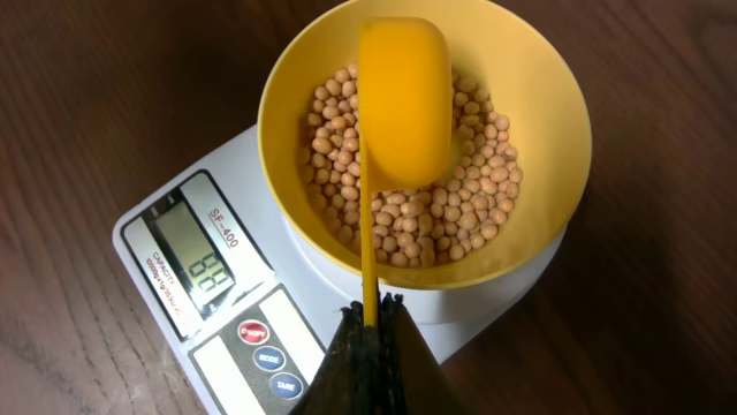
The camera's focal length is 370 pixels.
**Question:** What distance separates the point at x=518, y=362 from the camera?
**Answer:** 7.5in

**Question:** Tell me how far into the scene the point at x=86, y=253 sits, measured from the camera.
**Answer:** 8.0in

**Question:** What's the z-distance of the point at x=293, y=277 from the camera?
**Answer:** 7.0in

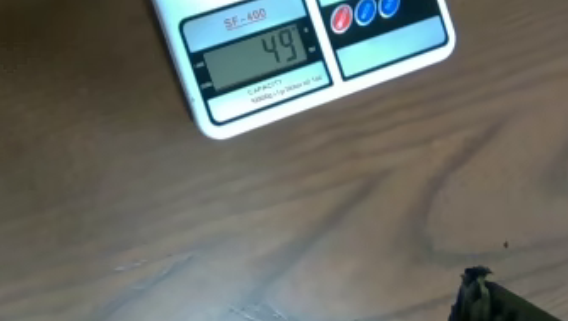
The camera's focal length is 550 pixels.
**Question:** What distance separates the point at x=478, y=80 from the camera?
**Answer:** 13.0in

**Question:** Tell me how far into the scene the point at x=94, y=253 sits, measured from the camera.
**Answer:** 10.3in

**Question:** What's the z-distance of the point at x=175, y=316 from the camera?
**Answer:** 10.7in

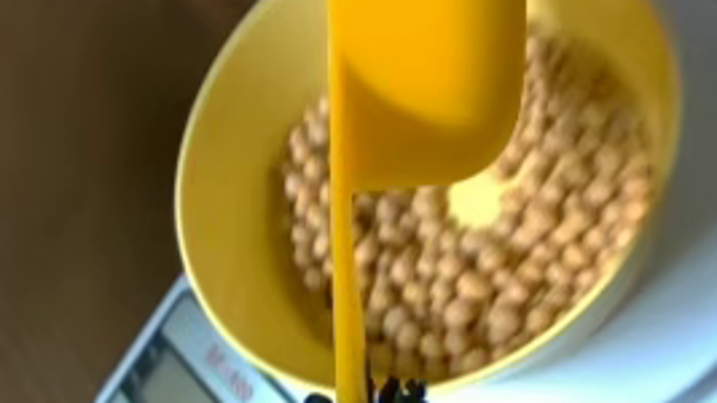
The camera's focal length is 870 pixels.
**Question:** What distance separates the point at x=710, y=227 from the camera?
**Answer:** 7.8in

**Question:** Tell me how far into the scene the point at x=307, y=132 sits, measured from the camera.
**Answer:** 9.3in

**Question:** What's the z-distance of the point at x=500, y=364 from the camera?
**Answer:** 7.1in

